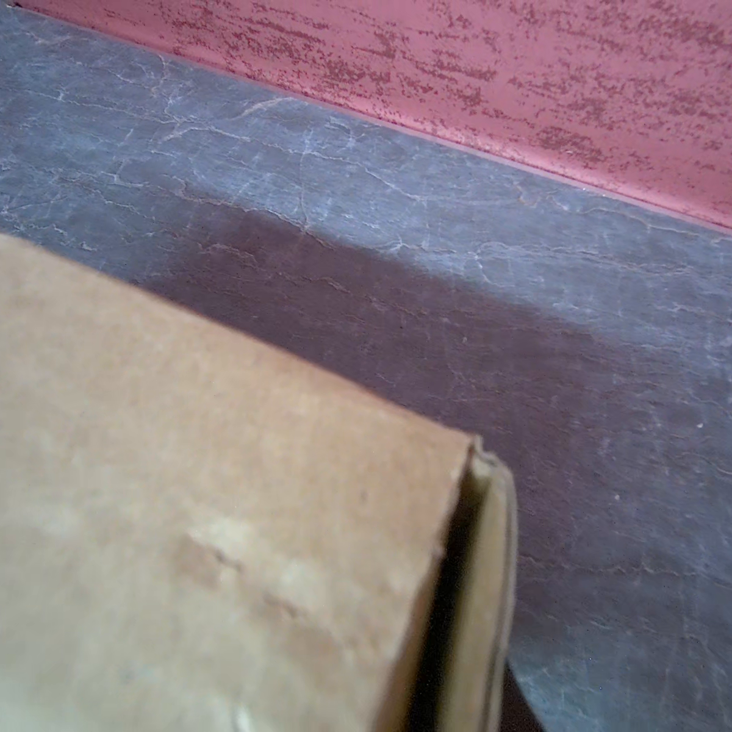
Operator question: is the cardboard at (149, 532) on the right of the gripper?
No.
